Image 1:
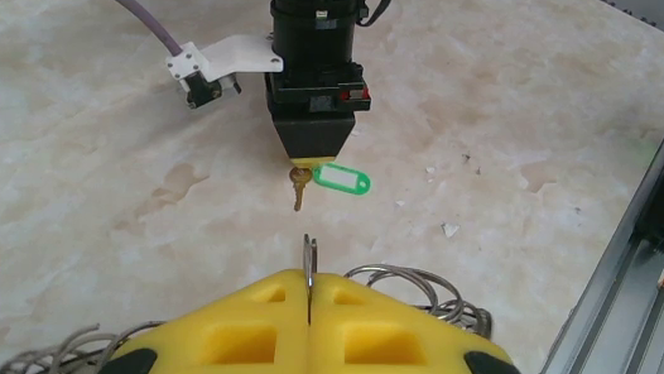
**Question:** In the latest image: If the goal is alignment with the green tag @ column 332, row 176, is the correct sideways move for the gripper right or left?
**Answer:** right

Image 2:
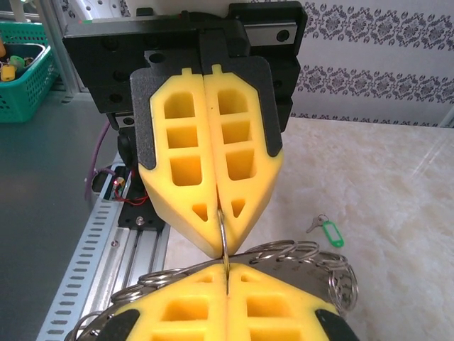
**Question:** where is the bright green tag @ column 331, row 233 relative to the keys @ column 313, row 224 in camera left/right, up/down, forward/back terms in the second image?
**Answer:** 2.6 centimeters right, 1.2 centimeters down, 1.1 centimeters back

